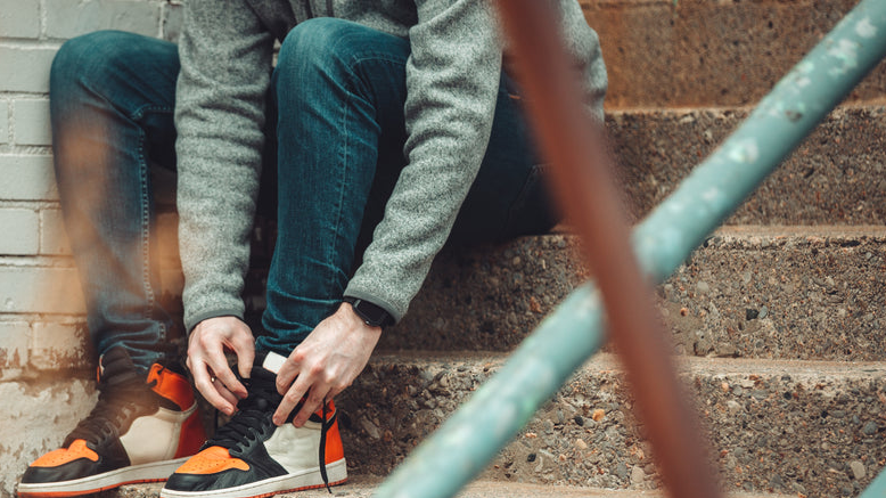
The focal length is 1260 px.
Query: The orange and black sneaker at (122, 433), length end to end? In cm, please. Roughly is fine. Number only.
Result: 31
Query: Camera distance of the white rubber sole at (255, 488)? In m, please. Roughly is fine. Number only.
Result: 1.76
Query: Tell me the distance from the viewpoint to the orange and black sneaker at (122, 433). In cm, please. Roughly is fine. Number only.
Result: 195
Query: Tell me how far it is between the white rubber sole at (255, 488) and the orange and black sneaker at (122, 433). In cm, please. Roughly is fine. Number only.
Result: 30
